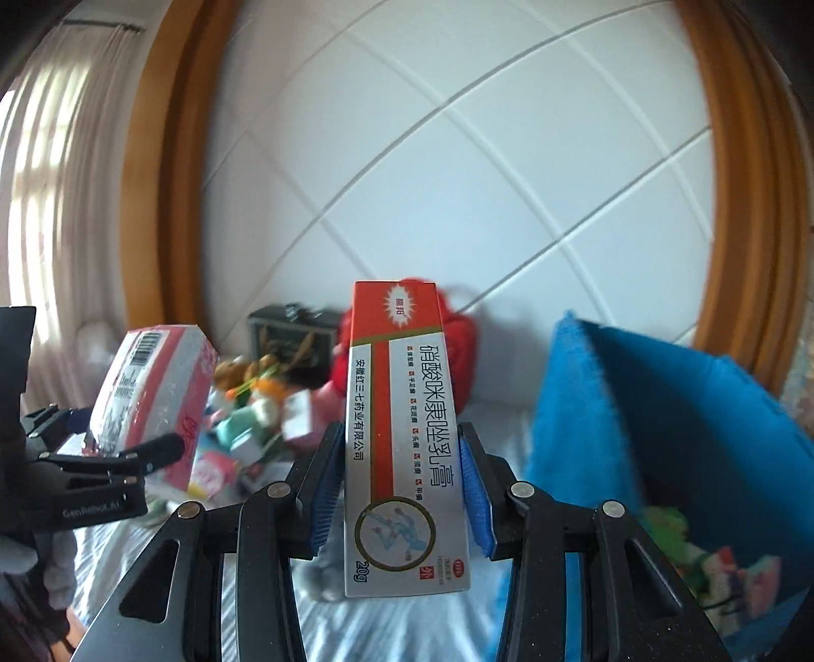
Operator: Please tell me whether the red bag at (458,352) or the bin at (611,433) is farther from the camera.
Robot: red bag
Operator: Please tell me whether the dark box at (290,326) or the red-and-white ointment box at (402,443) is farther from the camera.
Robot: dark box
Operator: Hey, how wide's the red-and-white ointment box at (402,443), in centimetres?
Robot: 4.0
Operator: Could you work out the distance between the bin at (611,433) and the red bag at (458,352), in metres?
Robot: 0.433
